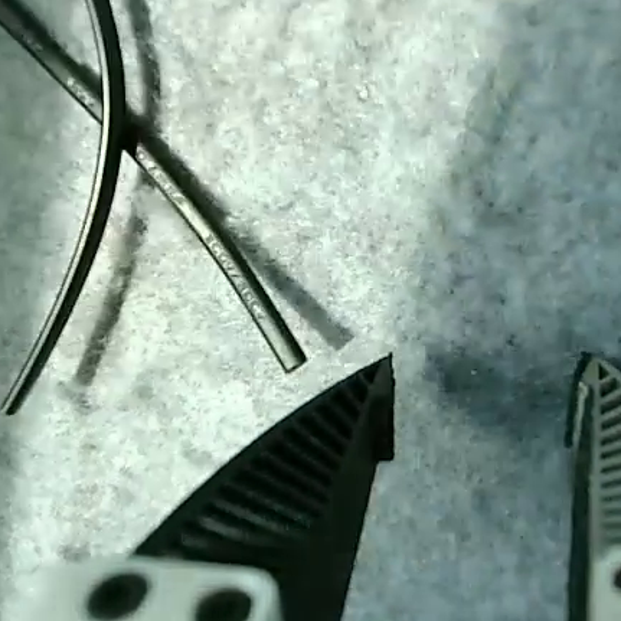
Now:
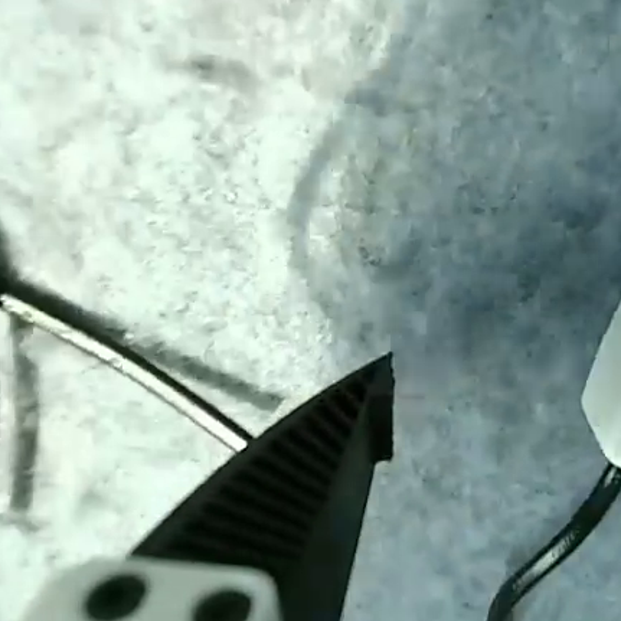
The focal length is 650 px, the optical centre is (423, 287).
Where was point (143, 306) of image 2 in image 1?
[252, 193]
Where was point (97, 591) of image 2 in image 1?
on the gripper
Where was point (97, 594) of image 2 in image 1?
on the gripper
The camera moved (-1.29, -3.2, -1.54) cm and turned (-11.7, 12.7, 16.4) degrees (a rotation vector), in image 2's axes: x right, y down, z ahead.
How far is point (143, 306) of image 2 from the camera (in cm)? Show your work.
In image 1: (252, 193)
Lens distortion: small
Corrected for the turn = (252, 193) rotated by (11.7, -12.7, -16.4) degrees = (30, 120)
Disparity in y = 120 - 306 = -186 px
Pixels from centre = 120 - 287 = -167 px
Depth = (focal length * move down - pixels from centre * move ahead) / disparity = (650 * (-3.2) - (-167) * (-1.54)) / (-186) = (-2080 - 257.18) / (-186) = -2337.18 / (-186) = 12.6 cm
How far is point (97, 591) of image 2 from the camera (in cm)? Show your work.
In image 1: it moves with the camera, so can't triangulate
Depth ~ 7.2 cm
